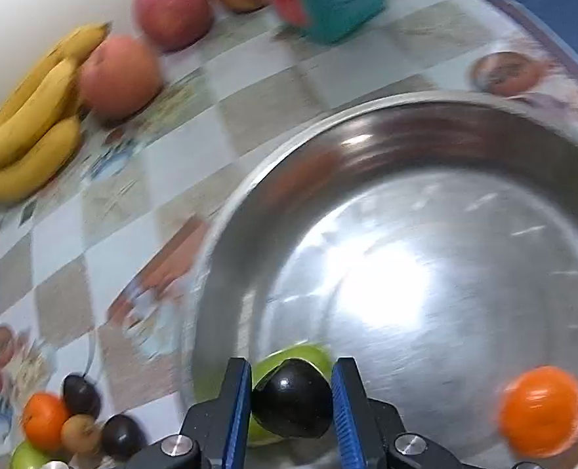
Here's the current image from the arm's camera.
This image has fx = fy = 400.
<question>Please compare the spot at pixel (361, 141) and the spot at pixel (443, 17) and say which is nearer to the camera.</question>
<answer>the spot at pixel (361, 141)</answer>
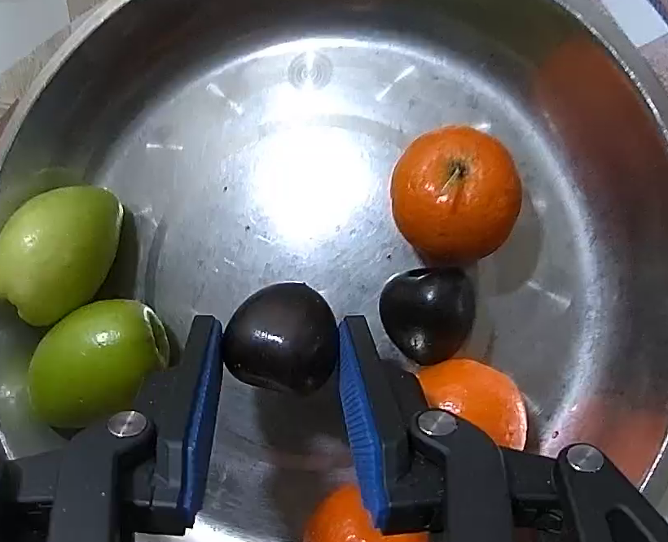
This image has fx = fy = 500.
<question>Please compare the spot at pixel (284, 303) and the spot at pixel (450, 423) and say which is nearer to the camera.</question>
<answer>the spot at pixel (450, 423)</answer>
